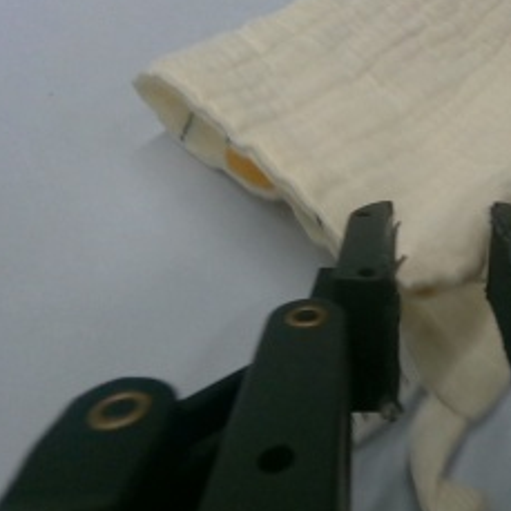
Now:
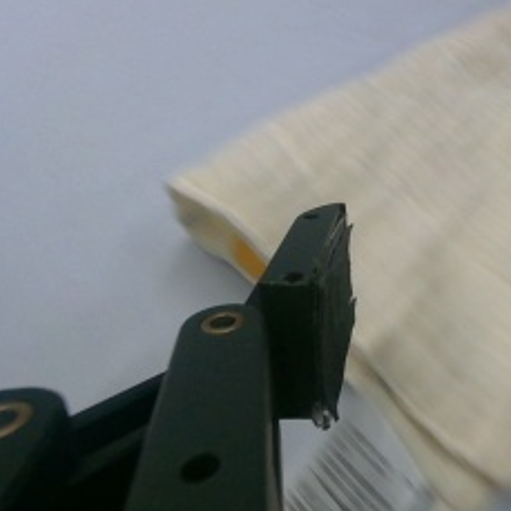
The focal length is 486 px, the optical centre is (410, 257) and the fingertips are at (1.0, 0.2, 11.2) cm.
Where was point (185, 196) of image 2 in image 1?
[173, 96]
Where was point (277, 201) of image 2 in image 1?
[271, 109]
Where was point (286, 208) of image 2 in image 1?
[282, 116]
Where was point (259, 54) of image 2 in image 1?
out of view
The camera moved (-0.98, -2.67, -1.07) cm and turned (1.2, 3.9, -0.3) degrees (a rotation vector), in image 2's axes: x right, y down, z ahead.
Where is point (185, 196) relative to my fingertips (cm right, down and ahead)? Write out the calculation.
In image 1: (173, 96)
Lens distortion: small
Corrected for the turn = (173, 96) rotated by (-1.2, -3.9, 0.3) degrees = (133, 100)
Shift in y = 100 − 196 = -96 px
Pixels from centre = 100 − 257 = -157 px
Depth = (focal length × move down − pixels from centre × move ahead) / shift = (486 × (-2.67) − (-157) × (-1.07)) / (-96) = (-1297.62 − 167.99) / (-96) = -1465.61 / (-96) = 15.3 cm
Right of the camera = (x − centre x) × depth / focal length = (185 − 410) × 15.3 / 486 = -7.1 cm
Down from the camera = (y − centre y) × depth / focal length = (196 − 257) × 15.3 / 486 = -1.9 cm
From the fingertips = (right, down, depth) − fingertips = (-7.1, -1.9, 15.3) − (1.0, 0.2, 11.2) = (-8.1, -2.1, 4.1) cm
Between the fingers? no
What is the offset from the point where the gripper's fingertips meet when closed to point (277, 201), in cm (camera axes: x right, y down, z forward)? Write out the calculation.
In image 1: (271, 109)
Lens distortion: small
Corrected for the turn = (271, 109) rotated by (-1.2, -3.9, 0.3) degrees = (236, 116)
Shift in y = 116 − 201 = -85 px
Pixels from centre = 116 − 257 = -141 px
Depth = (focal length × move down − pixels from centre × move ahead) / shift = (486 × (-2.67) − (-141) × (-1.07)) / (-85) = (-1297.62 − 150.87) / (-85) = -1448.49 / (-85) = 17.0 cm
Right of the camera = (x − centre x) × depth / focal length = (277 − 410) × 17.0 / 486 = -4.7 cm
Down from the camera = (y − centre y) × depth / focal length = (201 − 257) × 17.0 / 486 = -2.0 cm
From the fingertips = (right, down, depth) − fingertips = (-4.7, -2.0, 17.0) − (1.0, 0.2, 11.2) = (-5.7, -2.2, 5.8) cm
Between the fingers? no
